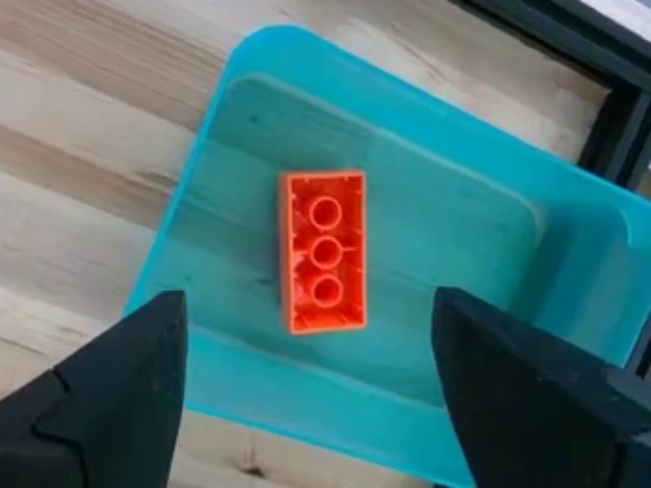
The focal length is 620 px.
**Question:** Does the red-orange block located at (323, 251) lie to the left of the gripper? (yes/no)
**Answer:** no

**Question:** Tell me if the green tray located at (230, 207) is on the right or left side of the gripper as shown in the photo.
**Answer:** left

**Question:** Along the gripper's pointing axis, does a displacement of 9 cm leave the fingertips short of the plane level with the green tray located at (230, 207)? (yes/no)
**Answer:** yes

**Question:** Does a forward translation of 20 cm leave the gripper's fingertips short of the point level with the red-orange block located at (323, 251)? (yes/no)
**Answer:** no

